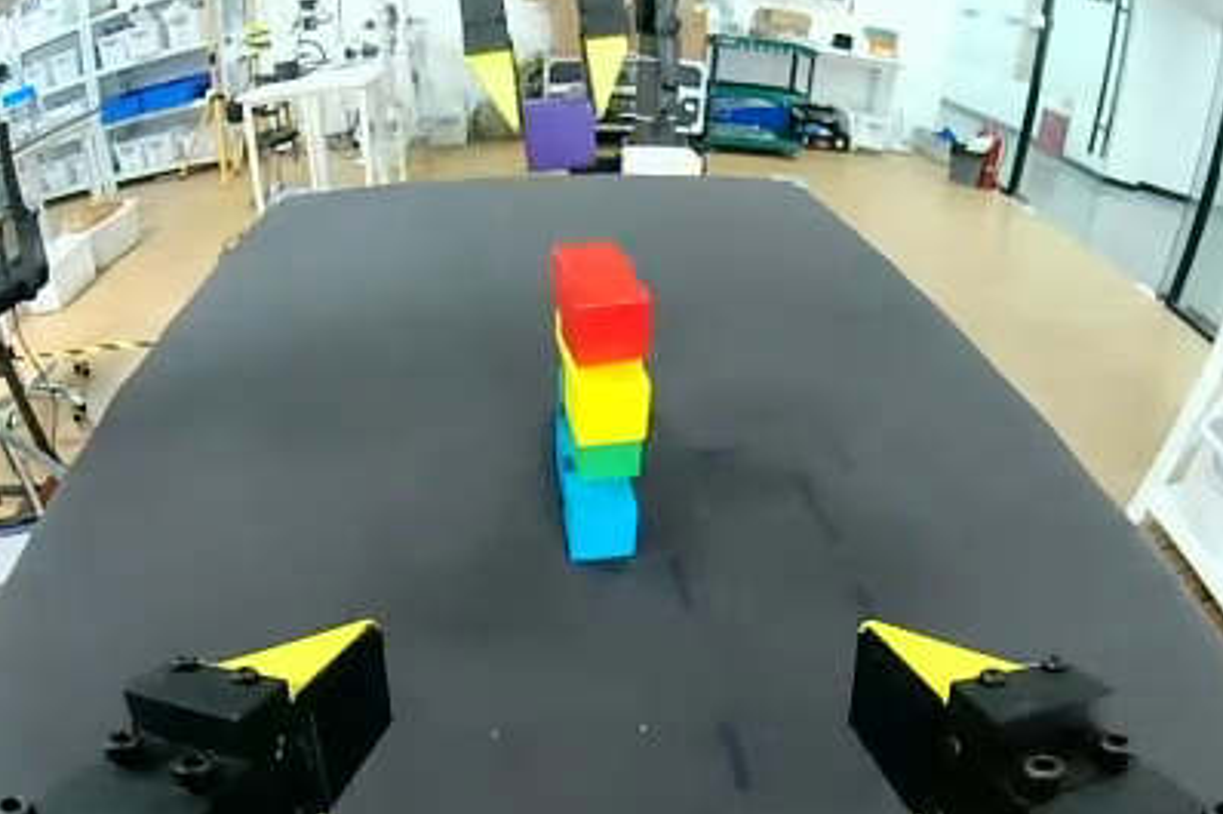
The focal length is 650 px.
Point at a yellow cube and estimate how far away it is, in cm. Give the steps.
Location: (606, 397)
Opposite edges: (564, 384), (647, 376)
Size in the image = √((647 − 564)² + (384 − 376)²) = 83 px
True size ≈ 3.4 cm
Distance from the camera = focal length × true size / size in the image = 650 × 3.4 / 83 = 26.6 cm
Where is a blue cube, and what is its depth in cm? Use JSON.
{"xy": [600, 505], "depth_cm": 28.7}
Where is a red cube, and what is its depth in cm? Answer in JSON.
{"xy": [600, 296], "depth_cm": 26.1}
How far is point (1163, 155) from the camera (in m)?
2.69
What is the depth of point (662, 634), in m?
0.27
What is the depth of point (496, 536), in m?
0.30
